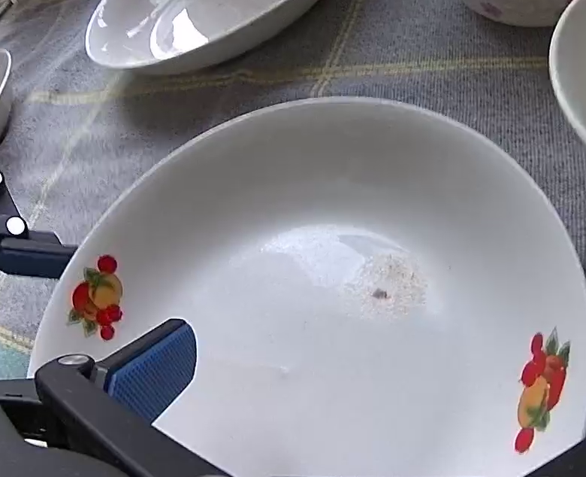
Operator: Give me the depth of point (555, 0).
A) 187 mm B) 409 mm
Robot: A
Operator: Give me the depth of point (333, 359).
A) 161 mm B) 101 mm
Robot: A
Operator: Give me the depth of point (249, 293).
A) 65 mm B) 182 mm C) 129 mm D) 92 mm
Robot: B
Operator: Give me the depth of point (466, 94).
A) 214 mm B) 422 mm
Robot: A
